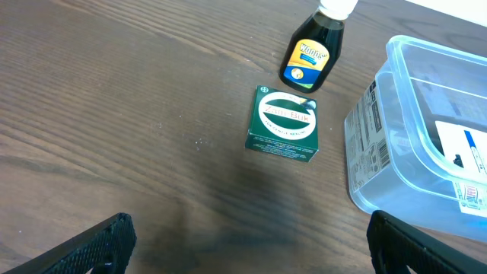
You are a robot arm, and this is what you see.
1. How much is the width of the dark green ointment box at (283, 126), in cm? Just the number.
6.2
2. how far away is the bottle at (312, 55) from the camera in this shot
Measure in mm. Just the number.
252
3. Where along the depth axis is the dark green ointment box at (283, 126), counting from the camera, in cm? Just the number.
22.5
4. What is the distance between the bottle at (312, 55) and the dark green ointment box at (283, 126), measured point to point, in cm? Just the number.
8.6
